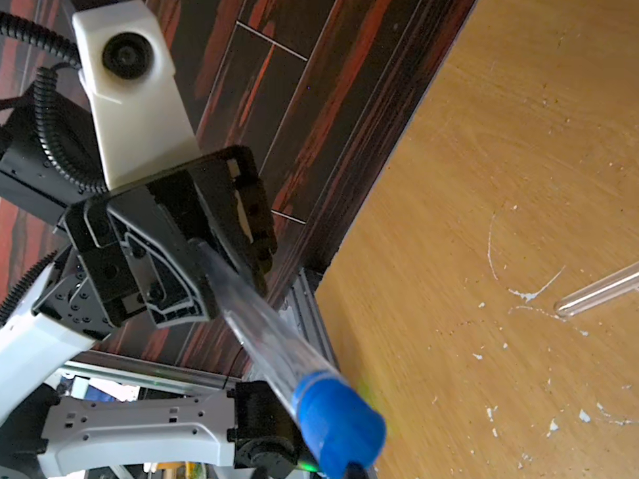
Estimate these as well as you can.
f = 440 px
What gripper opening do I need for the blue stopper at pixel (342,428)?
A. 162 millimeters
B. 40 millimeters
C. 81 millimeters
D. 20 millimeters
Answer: D
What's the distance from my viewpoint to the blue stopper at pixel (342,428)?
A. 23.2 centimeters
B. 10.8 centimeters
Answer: B
